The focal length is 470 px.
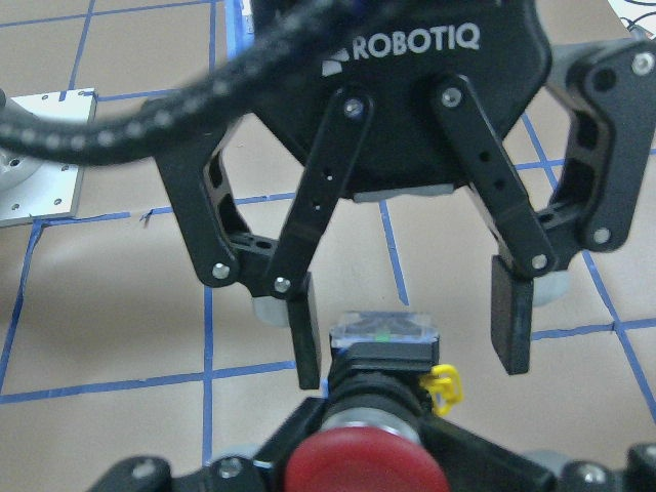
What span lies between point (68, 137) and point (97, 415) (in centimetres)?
51.8

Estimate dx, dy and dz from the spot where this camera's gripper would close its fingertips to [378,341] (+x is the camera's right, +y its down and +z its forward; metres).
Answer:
(0.005, -0.026, 0.002)

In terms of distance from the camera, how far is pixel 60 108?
0.770 metres

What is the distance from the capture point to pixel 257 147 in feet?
2.343

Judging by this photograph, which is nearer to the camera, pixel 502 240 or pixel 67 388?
pixel 502 240

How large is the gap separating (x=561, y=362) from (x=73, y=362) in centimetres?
56.3

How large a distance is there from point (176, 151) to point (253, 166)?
573 millimetres

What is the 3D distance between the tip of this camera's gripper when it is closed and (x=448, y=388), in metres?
0.030

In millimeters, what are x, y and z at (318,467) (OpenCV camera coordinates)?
(-4, 52, 109)

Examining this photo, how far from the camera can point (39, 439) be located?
1.688ft

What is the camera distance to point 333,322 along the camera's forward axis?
56.7cm

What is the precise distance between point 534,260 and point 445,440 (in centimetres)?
6.0

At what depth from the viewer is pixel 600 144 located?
0.441 ft

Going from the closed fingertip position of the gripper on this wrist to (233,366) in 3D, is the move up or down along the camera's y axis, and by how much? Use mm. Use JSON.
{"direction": "down", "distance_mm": 82}

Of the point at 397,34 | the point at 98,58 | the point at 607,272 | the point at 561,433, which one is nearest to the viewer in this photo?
the point at 397,34

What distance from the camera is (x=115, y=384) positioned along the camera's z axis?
542mm

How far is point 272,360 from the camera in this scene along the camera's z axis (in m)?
0.547

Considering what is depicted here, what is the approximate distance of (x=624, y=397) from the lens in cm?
50.8

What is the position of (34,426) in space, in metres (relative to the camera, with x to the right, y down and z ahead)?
(-0.332, 0.204, 0.522)

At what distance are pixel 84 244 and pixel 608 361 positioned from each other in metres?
0.666

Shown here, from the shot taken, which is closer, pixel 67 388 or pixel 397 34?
pixel 397 34

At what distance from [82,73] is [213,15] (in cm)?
25.7

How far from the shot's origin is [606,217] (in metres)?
0.139

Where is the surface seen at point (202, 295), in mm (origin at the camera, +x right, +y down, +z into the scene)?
(-164, 66, 593)

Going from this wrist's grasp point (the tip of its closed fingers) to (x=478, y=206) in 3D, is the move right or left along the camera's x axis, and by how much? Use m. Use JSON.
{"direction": "right", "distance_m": 0.032}

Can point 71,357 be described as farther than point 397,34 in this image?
Yes

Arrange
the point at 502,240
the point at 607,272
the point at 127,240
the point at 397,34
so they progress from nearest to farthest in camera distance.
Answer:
1. the point at 397,34
2. the point at 502,240
3. the point at 607,272
4. the point at 127,240
